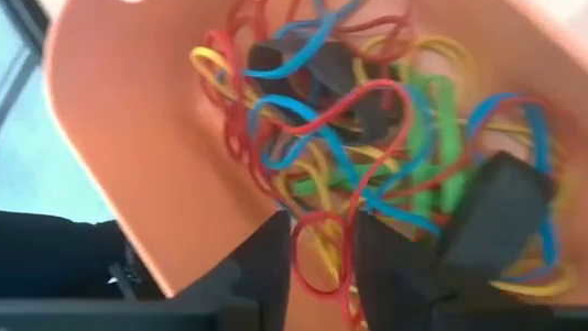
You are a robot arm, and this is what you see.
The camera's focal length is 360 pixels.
Q1. In this picture, how far from the camera is the point at (197, 175)?
A1. Somewhere near 167 millimetres.

Q2. In this picture, how far from the camera is the point at (555, 138)?
A2. Somewhere near 134 millimetres.

Q3. In this picture, how far from the camera is the point at (477, 266)?
A3. Somewhere near 123 millimetres.

Q4. In this picture, how far from the camera is the point at (145, 175)?
A4. Somewhere near 146 millimetres.

Q5. In this picture, how far from the camera is the point at (555, 146)?
A5. Somewhere near 135 millimetres.

Q6. In this picture, how far from the camera is the point at (204, 157)?
A6. Somewhere near 179 millimetres.

Q7. Tell me the distance between the point at (197, 175) and the point at (145, 175).
A7. 26 millimetres or so.

Q8. From the point at (553, 118), how far is the point at (555, 146)?
A8. roughly 11 millimetres

